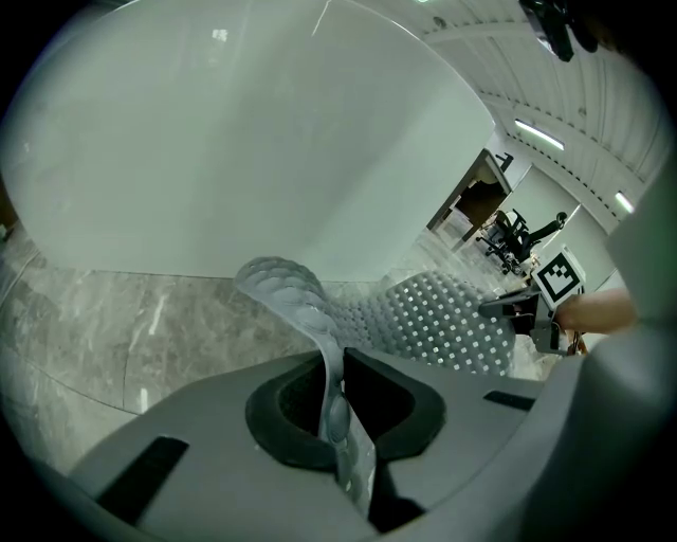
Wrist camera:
measured depth of the point at (223, 208) - 24 cm
closest between the white bathtub wall at (266, 160) and the point at (358, 202) - the white bathtub wall at (266, 160)
the point at (194, 320) range from camera - 28 cm
depth reading for the point at (478, 218) - 136 cm
farther from camera (the point at (304, 237) vs the point at (326, 143)) - the point at (304, 237)
viewer distance to the point at (302, 236) - 34 cm
Distance (the point at (358, 202), the white bathtub wall at (266, 160)) - 18 cm
